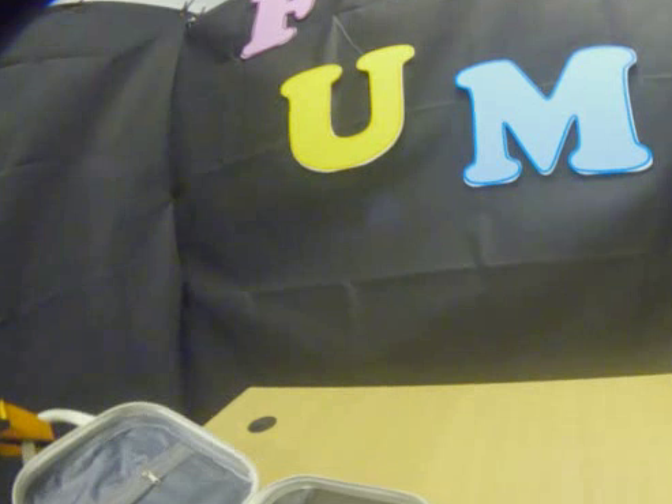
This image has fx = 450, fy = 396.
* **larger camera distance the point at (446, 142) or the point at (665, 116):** the point at (446, 142)
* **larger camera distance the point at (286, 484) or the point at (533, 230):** the point at (533, 230)
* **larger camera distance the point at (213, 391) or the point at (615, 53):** the point at (213, 391)
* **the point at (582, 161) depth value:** 0.654m
